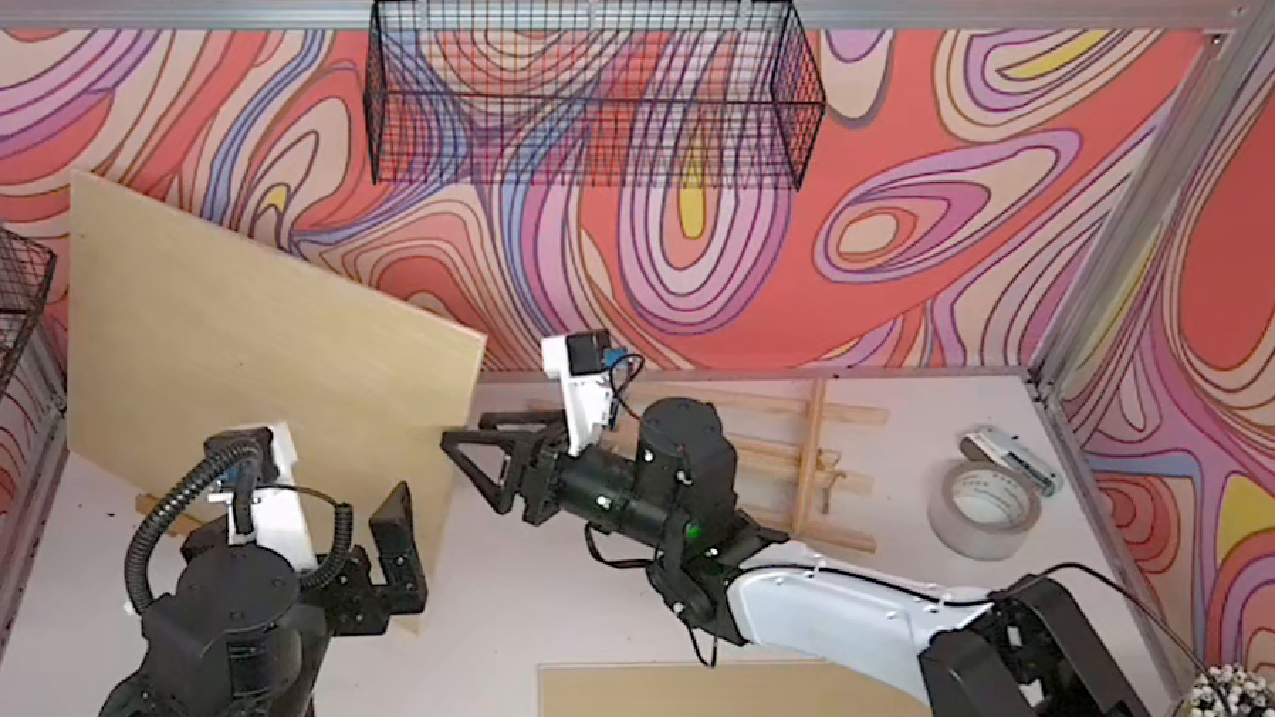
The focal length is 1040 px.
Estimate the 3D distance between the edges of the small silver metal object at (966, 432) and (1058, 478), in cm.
10.3
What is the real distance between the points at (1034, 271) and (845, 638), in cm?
74.0
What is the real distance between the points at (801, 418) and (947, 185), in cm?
28.1
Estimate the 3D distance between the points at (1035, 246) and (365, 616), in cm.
90.5
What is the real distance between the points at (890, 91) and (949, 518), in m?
0.424
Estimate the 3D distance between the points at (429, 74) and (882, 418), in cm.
61.6
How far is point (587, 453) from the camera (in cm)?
79.5
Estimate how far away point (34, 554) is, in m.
1.083
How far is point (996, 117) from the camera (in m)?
1.024
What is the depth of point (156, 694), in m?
0.508
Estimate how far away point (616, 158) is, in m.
1.056
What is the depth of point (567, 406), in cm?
77.8
